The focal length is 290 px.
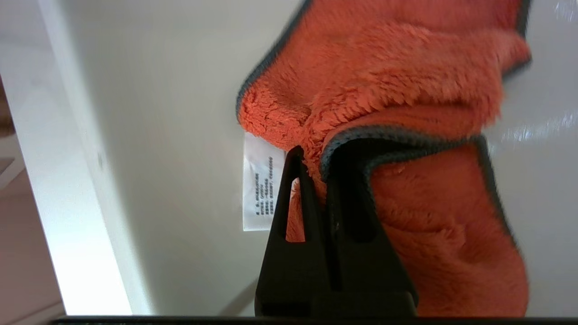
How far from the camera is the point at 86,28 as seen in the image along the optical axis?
22.5 centimetres

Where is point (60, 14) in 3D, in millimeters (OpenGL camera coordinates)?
(-189, 125, -239)

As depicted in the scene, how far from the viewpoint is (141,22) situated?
0.19 meters

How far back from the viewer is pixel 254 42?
164 millimetres

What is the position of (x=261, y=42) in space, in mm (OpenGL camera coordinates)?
(-16, 70, -164)

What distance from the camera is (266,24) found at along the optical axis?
6.54 inches

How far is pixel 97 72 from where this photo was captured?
225 mm

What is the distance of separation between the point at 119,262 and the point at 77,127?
4.69 inches

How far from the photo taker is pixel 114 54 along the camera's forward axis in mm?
212

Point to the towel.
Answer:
(406, 90)

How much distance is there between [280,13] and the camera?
0.17m

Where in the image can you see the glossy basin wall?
(158,136)

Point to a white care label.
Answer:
(257, 180)

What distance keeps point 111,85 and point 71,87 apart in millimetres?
58

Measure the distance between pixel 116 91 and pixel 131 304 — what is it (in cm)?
15.9

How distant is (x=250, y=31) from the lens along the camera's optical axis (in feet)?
0.54
